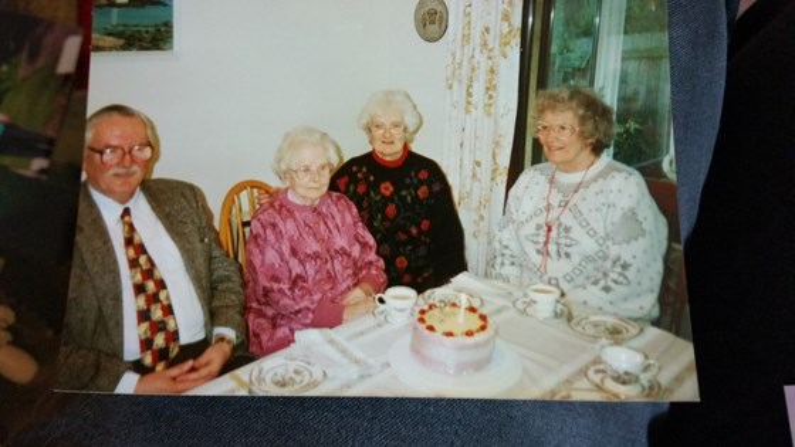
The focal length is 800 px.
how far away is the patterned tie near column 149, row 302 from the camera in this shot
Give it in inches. around 72.5 inches
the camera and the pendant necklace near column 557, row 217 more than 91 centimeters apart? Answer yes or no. yes
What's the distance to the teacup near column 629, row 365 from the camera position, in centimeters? around 181.7 centimeters
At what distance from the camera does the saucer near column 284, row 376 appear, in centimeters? around 179.1 centimeters
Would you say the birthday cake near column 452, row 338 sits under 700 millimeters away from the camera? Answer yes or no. no
